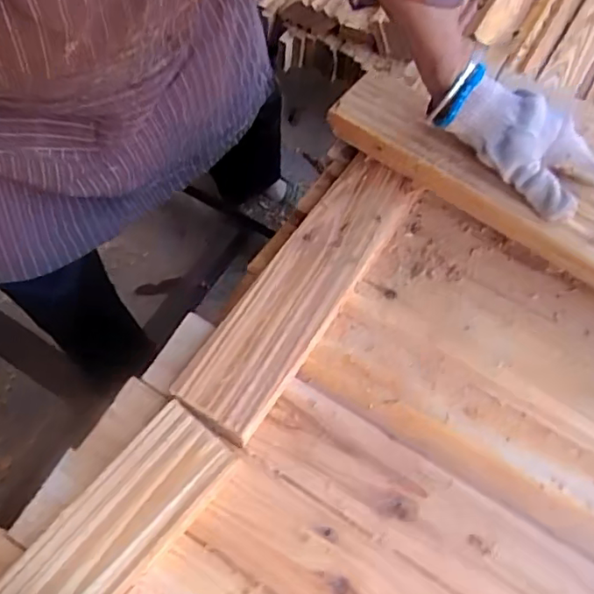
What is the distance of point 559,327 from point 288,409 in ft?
0.799

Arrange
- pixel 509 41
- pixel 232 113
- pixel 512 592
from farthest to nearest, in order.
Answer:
pixel 509 41, pixel 232 113, pixel 512 592

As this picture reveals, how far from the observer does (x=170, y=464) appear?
0.437m

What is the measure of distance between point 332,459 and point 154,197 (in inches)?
15.07

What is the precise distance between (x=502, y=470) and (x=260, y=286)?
24.1 cm

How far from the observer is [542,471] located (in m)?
0.451

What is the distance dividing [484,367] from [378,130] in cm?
23.0

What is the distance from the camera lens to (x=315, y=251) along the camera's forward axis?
20.66 inches

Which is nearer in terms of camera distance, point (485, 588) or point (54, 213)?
point (485, 588)

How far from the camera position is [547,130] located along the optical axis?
48.0 centimetres

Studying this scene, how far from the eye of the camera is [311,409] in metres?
0.475

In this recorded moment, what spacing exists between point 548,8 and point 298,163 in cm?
57.6

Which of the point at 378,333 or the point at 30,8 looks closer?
the point at 30,8

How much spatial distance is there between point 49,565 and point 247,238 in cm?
89.0

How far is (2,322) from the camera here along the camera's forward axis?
106.7 centimetres

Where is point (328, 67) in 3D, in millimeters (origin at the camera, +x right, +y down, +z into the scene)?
(64, -459, 1189)

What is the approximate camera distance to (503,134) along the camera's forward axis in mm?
480

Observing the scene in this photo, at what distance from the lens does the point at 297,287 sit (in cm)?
50.7

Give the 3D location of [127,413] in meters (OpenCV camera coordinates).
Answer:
(-0.135, 0.092, 0.473)

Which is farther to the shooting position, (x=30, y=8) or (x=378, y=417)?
(x=378, y=417)

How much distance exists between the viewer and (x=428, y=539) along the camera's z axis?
42.9 cm

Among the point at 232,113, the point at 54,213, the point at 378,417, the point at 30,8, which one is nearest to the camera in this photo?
the point at 30,8

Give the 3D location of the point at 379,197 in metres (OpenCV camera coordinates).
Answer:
(0.077, -0.092, 0.551)
